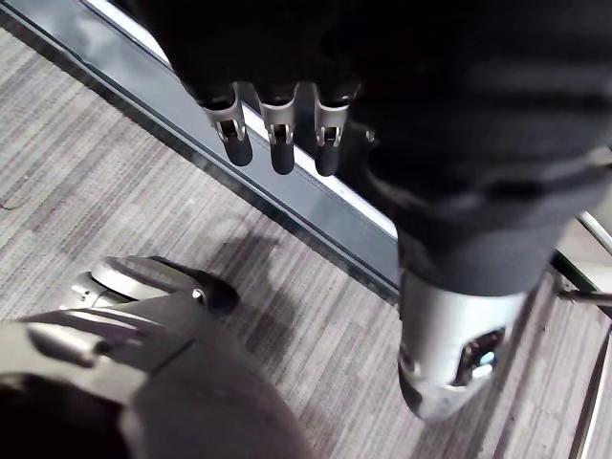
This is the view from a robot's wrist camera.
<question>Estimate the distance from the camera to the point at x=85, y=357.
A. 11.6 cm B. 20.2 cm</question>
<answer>A</answer>
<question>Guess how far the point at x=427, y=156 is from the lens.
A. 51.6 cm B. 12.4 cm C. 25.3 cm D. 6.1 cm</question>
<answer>D</answer>
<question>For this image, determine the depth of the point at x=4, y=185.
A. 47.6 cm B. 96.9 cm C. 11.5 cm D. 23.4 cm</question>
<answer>A</answer>
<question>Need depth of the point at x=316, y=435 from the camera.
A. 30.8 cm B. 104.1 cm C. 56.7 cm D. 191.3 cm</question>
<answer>C</answer>
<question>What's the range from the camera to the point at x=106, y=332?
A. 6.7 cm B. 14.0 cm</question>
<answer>B</answer>
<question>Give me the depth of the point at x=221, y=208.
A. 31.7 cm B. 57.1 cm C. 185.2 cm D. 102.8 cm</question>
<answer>B</answer>
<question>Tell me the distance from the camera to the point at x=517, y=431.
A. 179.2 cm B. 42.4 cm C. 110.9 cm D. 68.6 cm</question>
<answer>D</answer>
